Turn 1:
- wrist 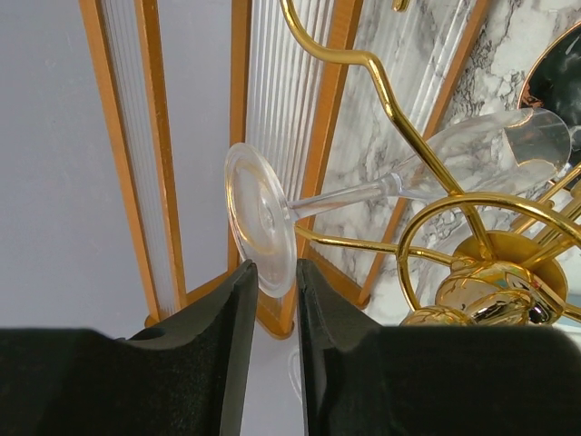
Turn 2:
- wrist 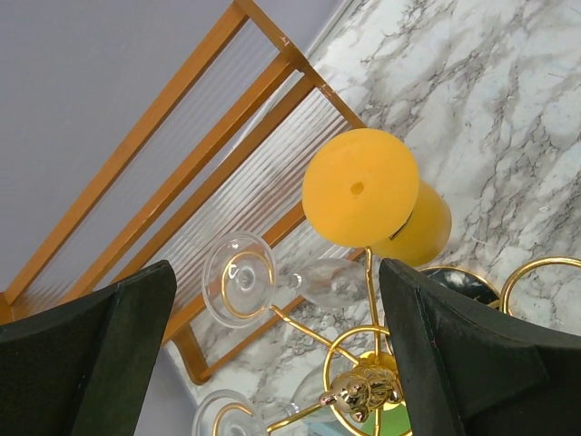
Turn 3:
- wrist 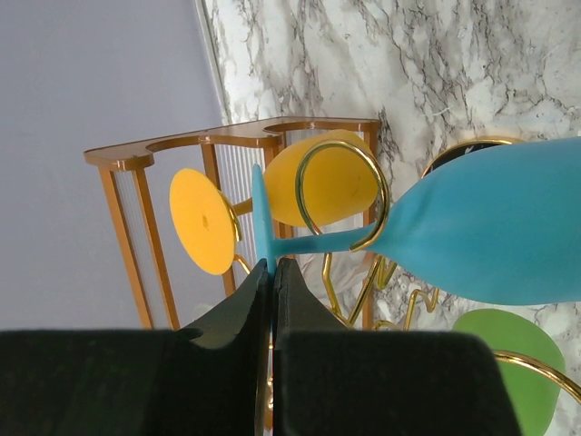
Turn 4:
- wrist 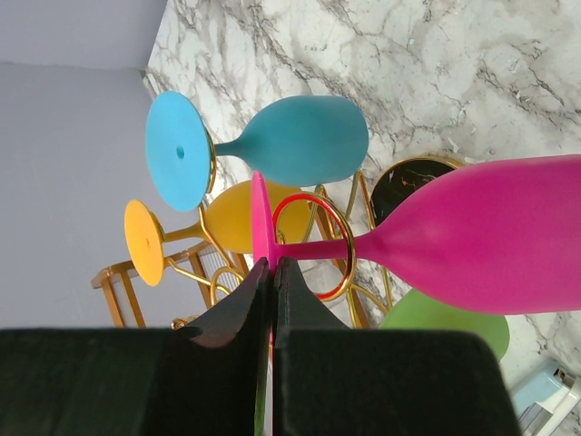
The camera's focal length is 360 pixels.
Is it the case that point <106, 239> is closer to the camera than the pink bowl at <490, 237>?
no
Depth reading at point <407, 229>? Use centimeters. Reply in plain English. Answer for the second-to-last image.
The depth at point <407, 229> is 15.0 cm.
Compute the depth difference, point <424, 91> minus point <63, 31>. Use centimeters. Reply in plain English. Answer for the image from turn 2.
Point <424, 91> is farther from the camera than point <63, 31> by 10.6 cm.
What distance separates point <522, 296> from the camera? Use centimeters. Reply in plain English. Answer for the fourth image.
The estimated depth of point <522, 296> from the camera is 15.0 cm.
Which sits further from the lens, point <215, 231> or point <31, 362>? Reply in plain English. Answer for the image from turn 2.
For point <31, 362> versus point <215, 231>, the deeper object is point <215, 231>.
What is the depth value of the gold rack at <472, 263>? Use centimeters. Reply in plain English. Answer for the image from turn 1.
Along the camera's viewing axis, the gold rack at <472, 263> is 11.4 cm out.
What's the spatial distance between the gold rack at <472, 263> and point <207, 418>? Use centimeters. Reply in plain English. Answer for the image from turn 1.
Measured in 3D, the distance from the gold rack at <472, 263> to point <207, 418> is 9.0 cm.
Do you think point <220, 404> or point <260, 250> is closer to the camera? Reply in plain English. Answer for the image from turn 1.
Measured from the camera, the closer of point <220, 404> and point <260, 250> is point <220, 404>.
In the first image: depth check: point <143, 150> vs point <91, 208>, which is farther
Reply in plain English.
Between point <143, 150> and point <91, 208>, the object deeper in the scene is point <91, 208>.
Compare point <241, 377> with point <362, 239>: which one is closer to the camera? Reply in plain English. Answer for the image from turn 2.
Between point <241, 377> and point <362, 239>, the lens is nearest to point <362, 239>.
